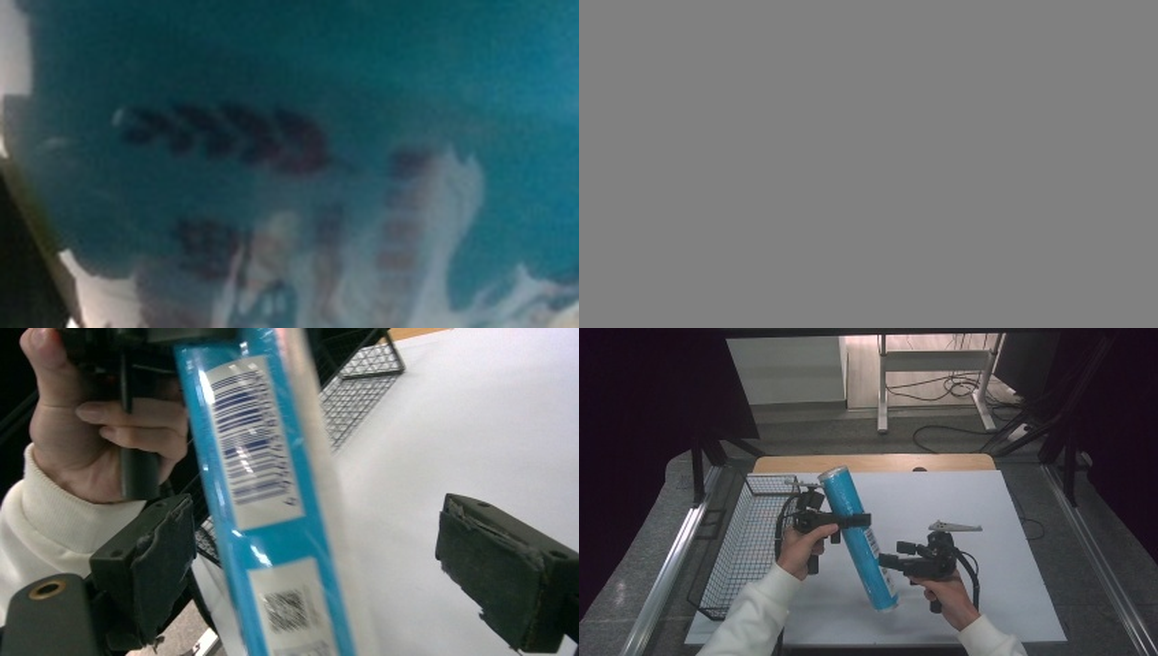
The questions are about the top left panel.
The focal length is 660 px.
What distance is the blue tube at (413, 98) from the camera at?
1.8 inches

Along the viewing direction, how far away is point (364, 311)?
2.4 inches

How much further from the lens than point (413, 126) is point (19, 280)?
1.4 inches

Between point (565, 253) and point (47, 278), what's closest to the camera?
point (565, 253)

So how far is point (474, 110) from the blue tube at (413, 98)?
0.2 inches

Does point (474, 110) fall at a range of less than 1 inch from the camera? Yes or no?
no

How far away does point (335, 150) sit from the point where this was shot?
1.9 inches

